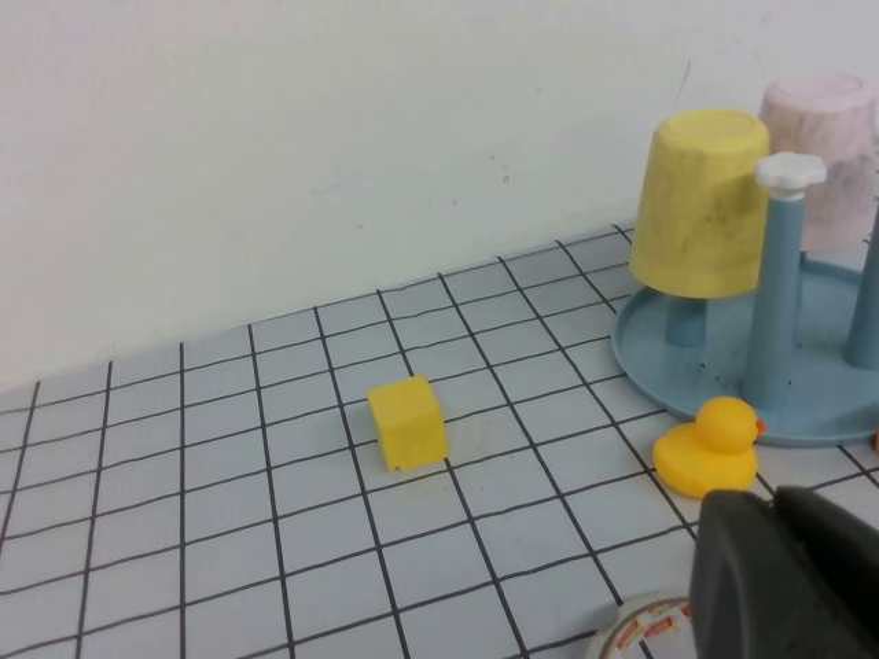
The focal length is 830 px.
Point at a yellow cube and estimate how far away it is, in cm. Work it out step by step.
Location: (407, 412)
Edge pixels: (398, 382), (419, 465)
Size in pixels = √((419 − 398)² + (465 − 382)²) = 86 px
True size ≈ 4.8 cm
Distance = focal length × true size ÷ size in pixels = 830 × 4.8 ÷ 86 = 46.3 cm
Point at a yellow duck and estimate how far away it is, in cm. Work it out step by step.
Location: (703, 456)
Edge pixels: (672, 486), (759, 420)
Size in pixels = √((759 − 672)² + (486 − 420)²) = 109 px
True size ≈ 5.3 cm
Distance = focal length × true size ÷ size in pixels = 830 × 5.3 ÷ 109 = 40.4 cm
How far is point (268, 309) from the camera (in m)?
0.625
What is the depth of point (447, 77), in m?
0.568
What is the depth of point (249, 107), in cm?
54.1
